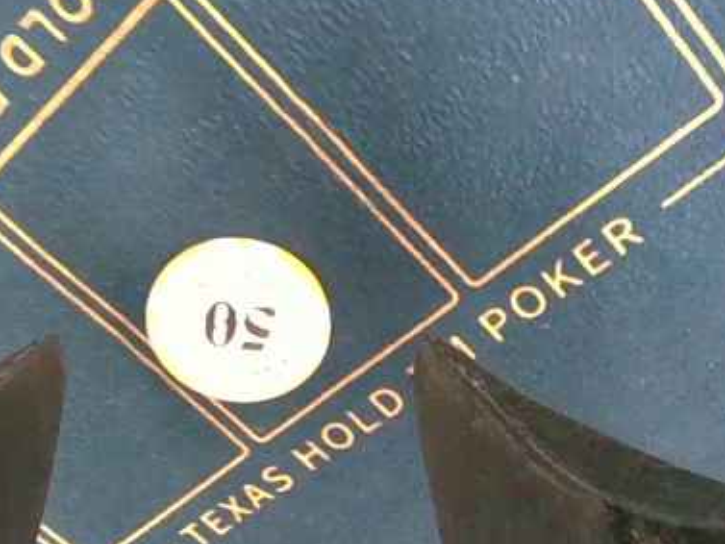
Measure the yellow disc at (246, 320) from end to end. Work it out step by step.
True size ≈ 4.1 cm
Opposite edges: (147, 320), (329, 320)
Size in pixels = 329 − 147 = 182 px
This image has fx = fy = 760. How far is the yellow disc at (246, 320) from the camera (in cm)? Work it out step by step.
Depth = focal length × true size ÷ size in pixels = 760 × 4.1 ÷ 182 = 17.1 cm
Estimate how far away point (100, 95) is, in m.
0.150
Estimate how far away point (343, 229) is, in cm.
15.8
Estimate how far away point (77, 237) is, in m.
0.163
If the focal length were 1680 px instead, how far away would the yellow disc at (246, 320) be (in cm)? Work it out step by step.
Depth = focal length × true size ÷ size in pixels = 1680 × 4.1 ÷ 182 = 37.8 cm
